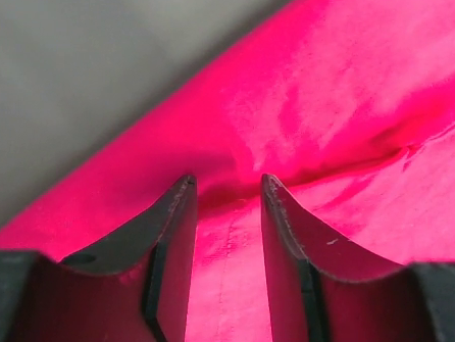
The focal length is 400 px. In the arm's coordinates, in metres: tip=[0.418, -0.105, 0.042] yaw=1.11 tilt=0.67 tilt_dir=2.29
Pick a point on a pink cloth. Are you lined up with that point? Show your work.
Pink cloth: pixel (388, 95)
Spot straight below the gripper: (220, 176)
Gap right in the image ~ 0.079 m
Gap up in the image ~ 0.027 m
Image right, in the arm's axes = (cos(yaw), sin(yaw)) = (cos(1.11), sin(1.11)) = (0.445, 0.896)
Image up, in the arm's axes = (-sin(yaw), cos(yaw)) = (-0.896, 0.445)
Move = gap right * image right + gap up * image up = 0.079 * (0.445, 0.896) + 0.027 * (-0.896, 0.445) = (0.011, 0.083) m
Goal = tip + move = (0.418, -0.105) + (0.011, 0.083) = (0.429, -0.022) m
Length of the move = sqrt(0.011**2 + 0.083**2) = 0.084 m
Lined up (within 0.02 m)? 0.084 >= 0.02, so no
